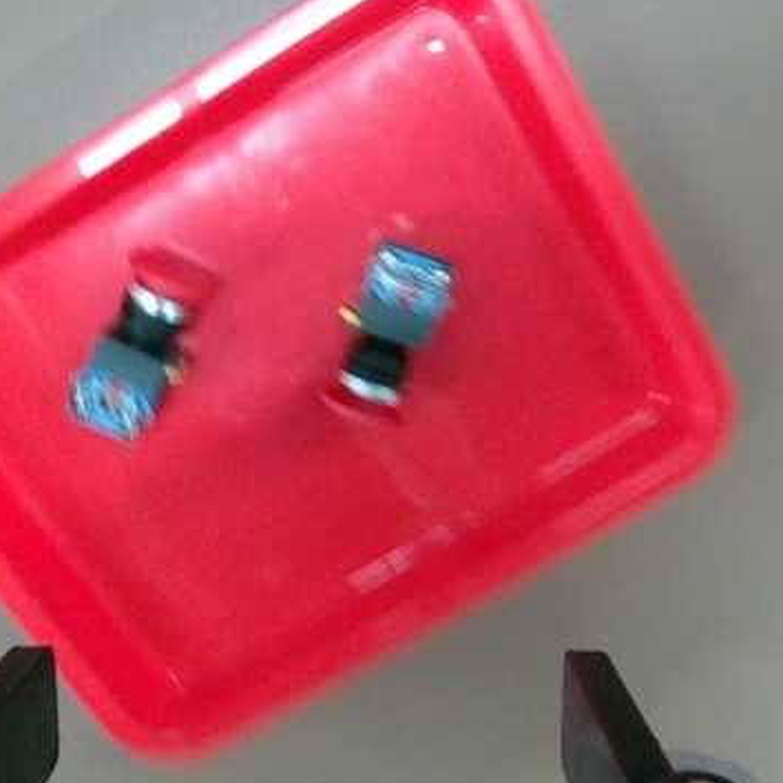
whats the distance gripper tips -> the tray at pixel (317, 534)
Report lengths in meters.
0.252

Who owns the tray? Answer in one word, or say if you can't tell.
Unknown

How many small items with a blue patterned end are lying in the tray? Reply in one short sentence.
There are two of them.

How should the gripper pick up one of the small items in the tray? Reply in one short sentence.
Close the jaws gently across its narrow middle and lift it straight up.

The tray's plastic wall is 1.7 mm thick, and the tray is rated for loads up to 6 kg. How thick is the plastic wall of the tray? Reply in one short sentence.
The tray's plastic wall is 1.7 mm thick.

